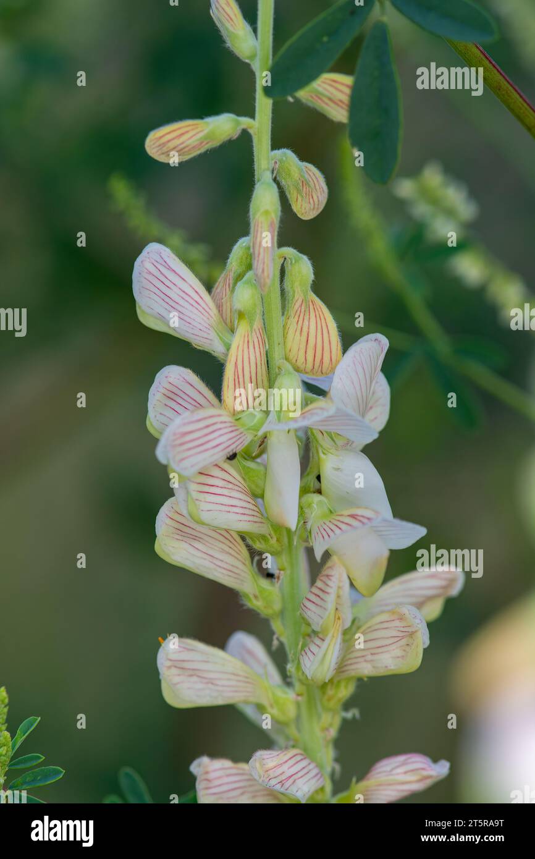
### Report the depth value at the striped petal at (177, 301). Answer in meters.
0.130

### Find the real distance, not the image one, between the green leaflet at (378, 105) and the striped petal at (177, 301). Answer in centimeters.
2.5

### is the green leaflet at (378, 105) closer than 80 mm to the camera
No.

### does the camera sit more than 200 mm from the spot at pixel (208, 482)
No.

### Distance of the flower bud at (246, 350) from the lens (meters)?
0.125

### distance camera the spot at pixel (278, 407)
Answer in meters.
0.124

